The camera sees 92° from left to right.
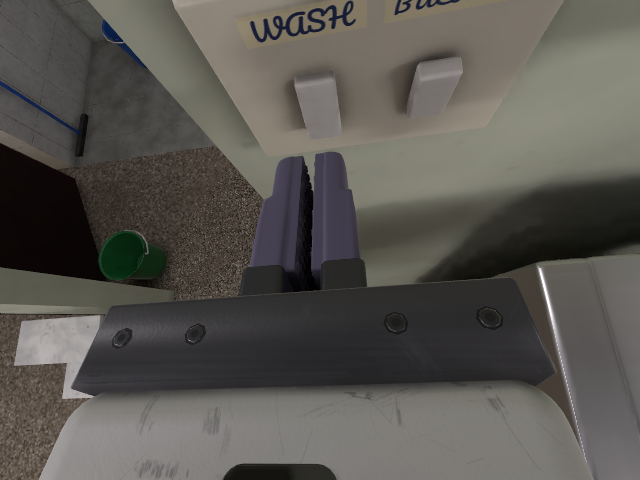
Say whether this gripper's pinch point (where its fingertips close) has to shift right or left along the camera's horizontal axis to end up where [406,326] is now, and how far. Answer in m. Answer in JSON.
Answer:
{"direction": "right", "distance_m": 0.018}

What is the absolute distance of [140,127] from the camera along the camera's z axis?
2.192 metres

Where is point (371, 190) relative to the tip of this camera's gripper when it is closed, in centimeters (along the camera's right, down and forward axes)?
(5.0, -2.6, 16.0)

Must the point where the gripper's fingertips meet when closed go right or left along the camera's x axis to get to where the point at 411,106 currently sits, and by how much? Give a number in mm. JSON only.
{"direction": "right", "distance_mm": 43}

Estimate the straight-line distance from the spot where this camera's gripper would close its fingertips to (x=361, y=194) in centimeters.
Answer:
17.5

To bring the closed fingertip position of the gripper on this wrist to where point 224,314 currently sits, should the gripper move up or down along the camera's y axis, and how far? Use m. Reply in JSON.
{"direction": "down", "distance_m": 0.037}

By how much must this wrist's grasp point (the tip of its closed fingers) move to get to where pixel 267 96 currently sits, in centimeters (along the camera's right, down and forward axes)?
(-2.3, -4.4, 0.9)

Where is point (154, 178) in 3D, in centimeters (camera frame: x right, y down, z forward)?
(-111.4, -41.4, 207.0)

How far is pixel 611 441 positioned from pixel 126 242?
208.5 cm

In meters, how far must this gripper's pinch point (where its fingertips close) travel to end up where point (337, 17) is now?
0.061

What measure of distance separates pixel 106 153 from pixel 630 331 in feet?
8.878

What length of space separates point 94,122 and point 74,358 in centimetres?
178.5

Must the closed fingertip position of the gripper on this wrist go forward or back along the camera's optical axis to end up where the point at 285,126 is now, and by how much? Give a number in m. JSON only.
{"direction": "forward", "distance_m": 0.031}

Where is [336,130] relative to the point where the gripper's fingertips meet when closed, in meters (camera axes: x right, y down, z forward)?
(0.009, -0.033, 0.021)

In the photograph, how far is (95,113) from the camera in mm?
2288

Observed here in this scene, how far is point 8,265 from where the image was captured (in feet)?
4.568

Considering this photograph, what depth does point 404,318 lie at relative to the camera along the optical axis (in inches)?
2.45

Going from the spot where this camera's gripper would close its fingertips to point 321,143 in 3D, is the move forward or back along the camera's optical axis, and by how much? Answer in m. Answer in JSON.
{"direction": "forward", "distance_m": 0.049}

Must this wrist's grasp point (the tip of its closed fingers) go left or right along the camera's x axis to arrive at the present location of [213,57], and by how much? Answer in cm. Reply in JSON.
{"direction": "left", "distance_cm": 4.0}

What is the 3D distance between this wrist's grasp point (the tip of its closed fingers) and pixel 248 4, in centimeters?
6.7
